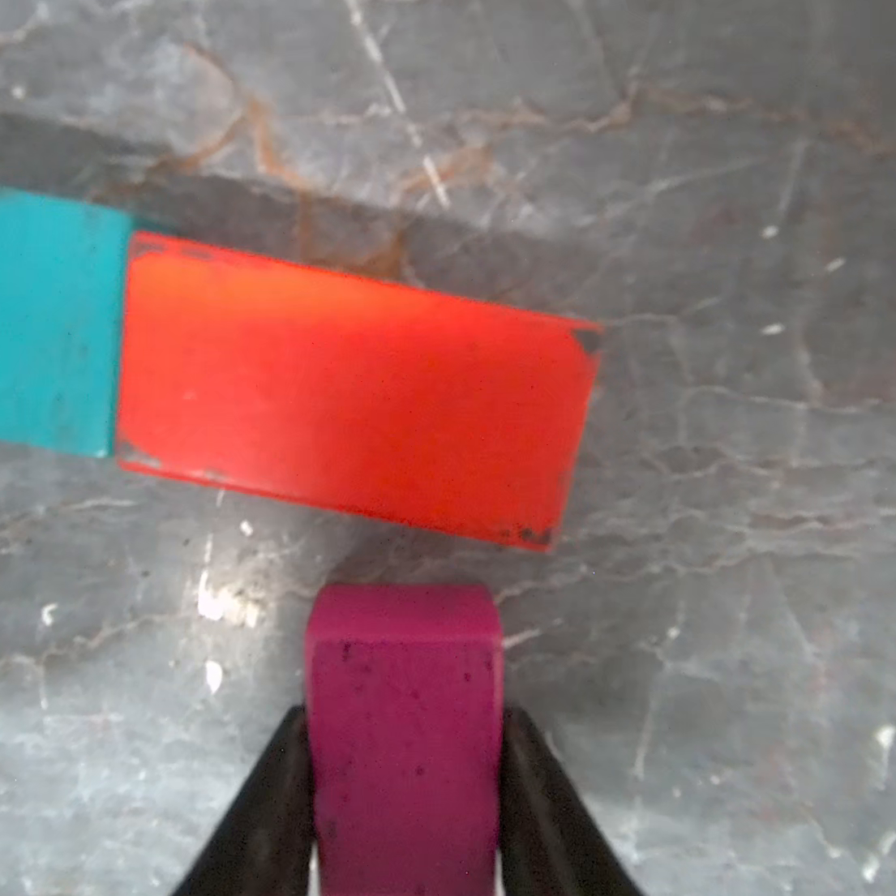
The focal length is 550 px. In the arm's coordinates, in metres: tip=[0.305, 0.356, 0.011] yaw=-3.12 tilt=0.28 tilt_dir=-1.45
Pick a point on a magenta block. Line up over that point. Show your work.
Magenta block: pixel (405, 733)
Where the gripper would land: (416, 731)
Gap right in the picture: about -0.001 m
Gap up in the picture: about 0.011 m
Picture right, in the arm's axes = (cos(yaw), sin(yaw)) = (cos(-3.12), sin(-3.12)) = (-1.000, -0.022)
Picture up, in the arm's axes = (-sin(yaw), cos(yaw)) = (0.022, -1.000)
Move = gap right * picture right + gap up * picture up = -0.001 * (-1.000, -0.022) + 0.011 * (0.022, -1.000) = (0.001, -0.011) m
New position = tip + move = (0.305, 0.356) + (0.001, -0.011) = (0.306, 0.345) m
Length of the move = sqrt(0.001^2 + (-0.011)^2) = 0.011 m
Lined up before the move (within 0.02 m)? 0.011 < 0.02, so yes
